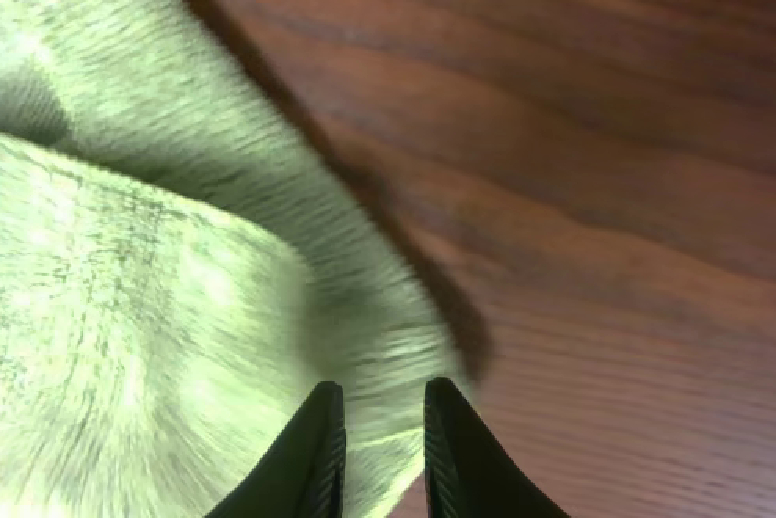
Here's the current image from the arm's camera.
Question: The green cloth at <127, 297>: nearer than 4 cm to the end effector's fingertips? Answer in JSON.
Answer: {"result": false}

